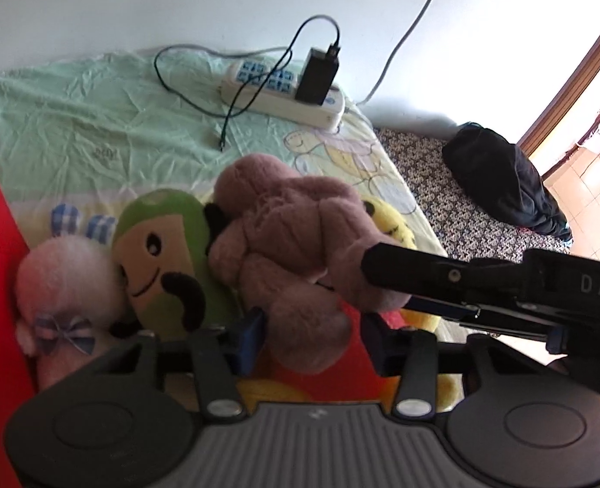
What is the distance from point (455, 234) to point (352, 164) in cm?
32.5

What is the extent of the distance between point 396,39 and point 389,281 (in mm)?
622

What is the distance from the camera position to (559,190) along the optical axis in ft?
5.835

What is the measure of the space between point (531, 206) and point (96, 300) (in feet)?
2.845

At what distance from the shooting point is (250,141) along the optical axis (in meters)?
0.358

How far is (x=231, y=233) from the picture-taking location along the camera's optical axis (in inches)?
7.22

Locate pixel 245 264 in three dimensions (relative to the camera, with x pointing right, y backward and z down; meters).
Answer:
(-0.029, -0.171, 0.011)

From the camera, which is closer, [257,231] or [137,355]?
[137,355]

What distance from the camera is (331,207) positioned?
0.526 ft

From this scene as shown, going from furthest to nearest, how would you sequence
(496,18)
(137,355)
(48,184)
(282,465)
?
(496,18), (48,184), (137,355), (282,465)

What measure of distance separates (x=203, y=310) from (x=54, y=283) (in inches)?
3.54

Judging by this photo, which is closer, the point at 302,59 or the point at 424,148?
the point at 302,59

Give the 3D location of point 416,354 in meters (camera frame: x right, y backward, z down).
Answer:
(0.033, -0.084, 0.032)

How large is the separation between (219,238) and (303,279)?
0.189 feet

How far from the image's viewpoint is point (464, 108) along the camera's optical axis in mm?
775

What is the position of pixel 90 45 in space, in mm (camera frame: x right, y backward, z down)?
(-343, -360, -309)

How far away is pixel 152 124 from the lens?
32.5 centimetres

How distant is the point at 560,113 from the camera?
0.826m

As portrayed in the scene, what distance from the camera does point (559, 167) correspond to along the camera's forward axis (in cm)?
112.7

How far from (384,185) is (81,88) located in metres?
0.433

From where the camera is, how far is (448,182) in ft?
2.269

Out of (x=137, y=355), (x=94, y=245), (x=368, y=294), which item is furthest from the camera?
(x=94, y=245)

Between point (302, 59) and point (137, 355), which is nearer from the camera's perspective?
point (137, 355)
